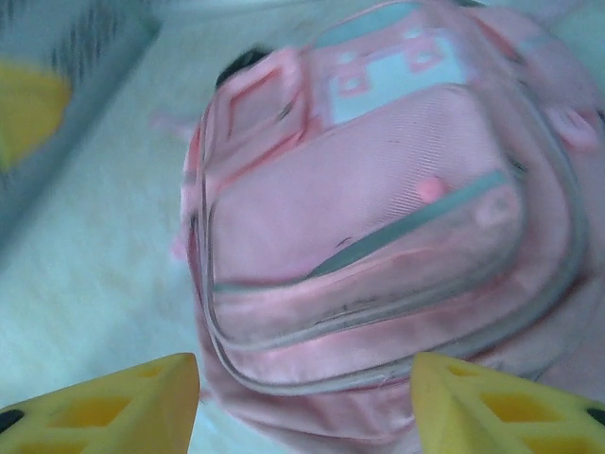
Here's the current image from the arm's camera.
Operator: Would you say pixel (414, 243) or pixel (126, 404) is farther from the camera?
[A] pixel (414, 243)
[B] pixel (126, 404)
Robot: A
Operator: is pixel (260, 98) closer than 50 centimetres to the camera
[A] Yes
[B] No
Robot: A
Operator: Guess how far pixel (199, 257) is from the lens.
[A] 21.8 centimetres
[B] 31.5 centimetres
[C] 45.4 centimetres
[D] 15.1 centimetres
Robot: B
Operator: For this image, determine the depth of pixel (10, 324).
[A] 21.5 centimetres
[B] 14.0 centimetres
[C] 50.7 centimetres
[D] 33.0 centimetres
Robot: C
